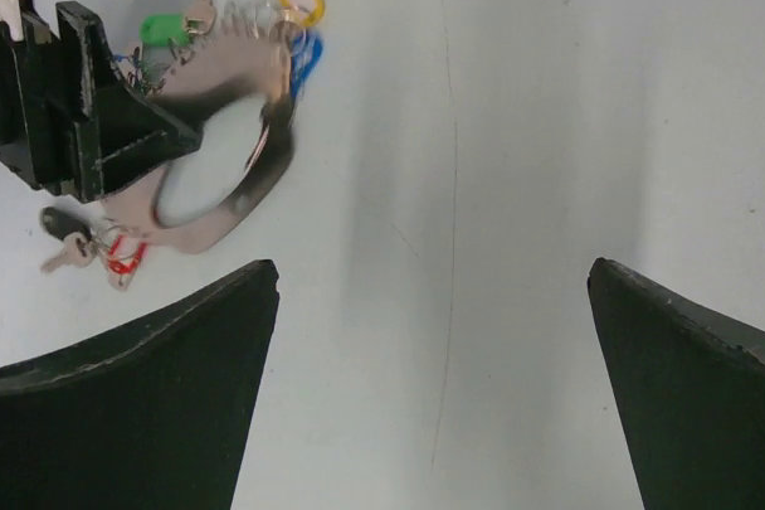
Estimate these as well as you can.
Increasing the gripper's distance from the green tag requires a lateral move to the right.
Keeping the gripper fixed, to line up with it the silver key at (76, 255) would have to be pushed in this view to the right.
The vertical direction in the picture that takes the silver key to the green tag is up.
